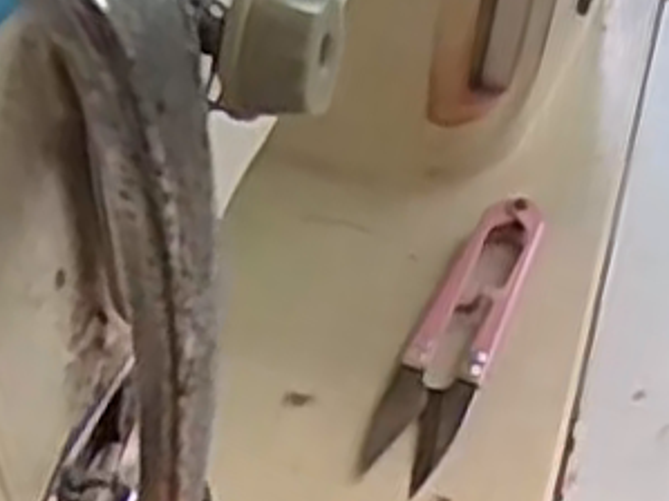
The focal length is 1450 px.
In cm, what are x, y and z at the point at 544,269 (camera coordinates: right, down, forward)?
(5.8, 0.5, 39.8)

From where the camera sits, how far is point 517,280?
1.291 feet

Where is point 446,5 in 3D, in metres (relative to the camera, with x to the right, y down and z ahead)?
(0.029, -0.064, 0.377)

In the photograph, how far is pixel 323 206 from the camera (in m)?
0.420

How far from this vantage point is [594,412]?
367 mm

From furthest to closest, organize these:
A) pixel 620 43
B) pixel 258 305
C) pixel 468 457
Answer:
pixel 620 43, pixel 258 305, pixel 468 457

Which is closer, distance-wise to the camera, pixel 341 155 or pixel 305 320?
pixel 305 320

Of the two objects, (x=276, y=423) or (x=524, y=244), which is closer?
(x=276, y=423)

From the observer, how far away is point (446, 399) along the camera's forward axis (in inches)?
14.43

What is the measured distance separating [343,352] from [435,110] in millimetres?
76

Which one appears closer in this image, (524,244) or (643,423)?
(643,423)

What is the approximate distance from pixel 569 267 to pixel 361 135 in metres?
0.072

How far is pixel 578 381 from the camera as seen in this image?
1.223ft

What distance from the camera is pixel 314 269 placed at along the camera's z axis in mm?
402

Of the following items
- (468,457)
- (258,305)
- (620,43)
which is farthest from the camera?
(620,43)

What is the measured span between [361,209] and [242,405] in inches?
3.08

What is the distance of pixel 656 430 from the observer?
1.189 feet

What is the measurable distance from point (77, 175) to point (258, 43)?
30mm

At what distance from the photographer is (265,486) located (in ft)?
1.139

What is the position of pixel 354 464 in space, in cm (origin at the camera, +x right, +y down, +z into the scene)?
(0.5, 5.2, 35.5)

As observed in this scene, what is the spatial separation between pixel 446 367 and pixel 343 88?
3.44 inches

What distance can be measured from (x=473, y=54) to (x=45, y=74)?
0.913 ft

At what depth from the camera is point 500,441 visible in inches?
14.04
